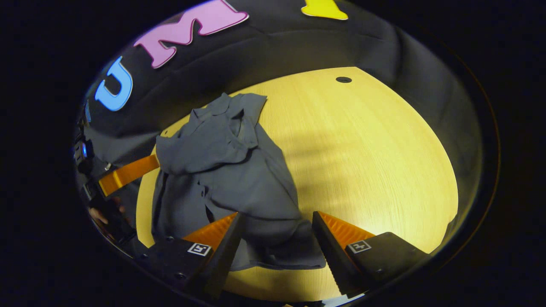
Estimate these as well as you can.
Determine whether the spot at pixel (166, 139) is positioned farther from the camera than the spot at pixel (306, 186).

Yep

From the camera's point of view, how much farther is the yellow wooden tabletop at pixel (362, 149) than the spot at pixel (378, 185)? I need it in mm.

46

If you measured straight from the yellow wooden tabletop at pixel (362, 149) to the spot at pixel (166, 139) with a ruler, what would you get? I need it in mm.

577

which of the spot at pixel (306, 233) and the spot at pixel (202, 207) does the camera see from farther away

spot at pixel (202, 207)

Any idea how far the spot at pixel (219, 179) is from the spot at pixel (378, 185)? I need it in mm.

309

